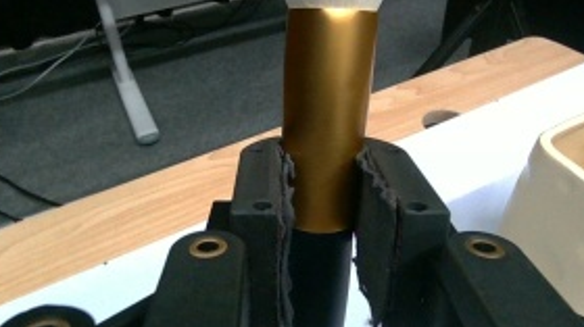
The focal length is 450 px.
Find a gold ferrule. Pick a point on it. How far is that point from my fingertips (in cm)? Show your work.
Where the fingertips would meet: at (316, 192), depth ≈ 11.4 cm
Gold ferrule: at (330, 34), depth ≈ 7.7 cm
Forward = object depth - fingertip depth = 7.7 - 11.4 = -3.7 cm
Right of the fingertips ≈ -0.1 cm
Down from the fingertips ≈ -2.9 cm
Distance = √(forward² + right² + down²) = √((-3.7)² + (-0.1)² + (-2.9)²) = 4.7 cm
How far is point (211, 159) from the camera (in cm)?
44.2
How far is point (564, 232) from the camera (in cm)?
24.1
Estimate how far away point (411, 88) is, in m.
0.524
